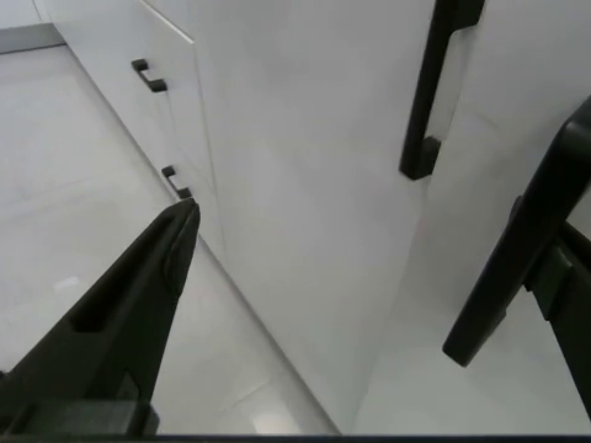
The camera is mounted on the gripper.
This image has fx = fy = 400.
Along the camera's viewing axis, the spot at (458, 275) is 22 centimetres out.
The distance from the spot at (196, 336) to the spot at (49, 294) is 34 centimetres.
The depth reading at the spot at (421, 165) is 20 centimetres.
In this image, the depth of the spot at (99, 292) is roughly 9 centimetres.
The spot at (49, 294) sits 88 centimetres from the camera.
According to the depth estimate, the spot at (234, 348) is 76 centimetres from the camera.
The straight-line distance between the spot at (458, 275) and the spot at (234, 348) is 62 centimetres.
